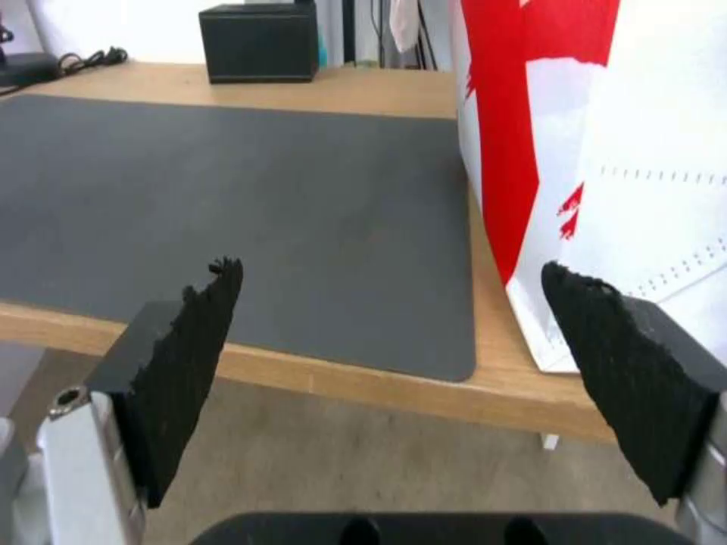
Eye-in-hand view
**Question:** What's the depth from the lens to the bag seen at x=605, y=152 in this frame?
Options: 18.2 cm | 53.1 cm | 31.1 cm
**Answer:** 18.2 cm

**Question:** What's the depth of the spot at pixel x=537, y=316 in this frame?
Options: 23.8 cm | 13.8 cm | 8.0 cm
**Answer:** 23.8 cm

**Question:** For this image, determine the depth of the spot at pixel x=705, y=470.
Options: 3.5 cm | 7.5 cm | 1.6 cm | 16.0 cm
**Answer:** 7.5 cm

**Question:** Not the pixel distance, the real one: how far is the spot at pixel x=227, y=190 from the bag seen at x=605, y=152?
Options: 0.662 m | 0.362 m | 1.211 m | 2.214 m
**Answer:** 0.362 m

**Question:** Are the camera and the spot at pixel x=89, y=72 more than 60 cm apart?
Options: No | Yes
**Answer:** Yes

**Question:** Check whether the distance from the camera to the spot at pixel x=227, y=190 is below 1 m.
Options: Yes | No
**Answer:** Yes

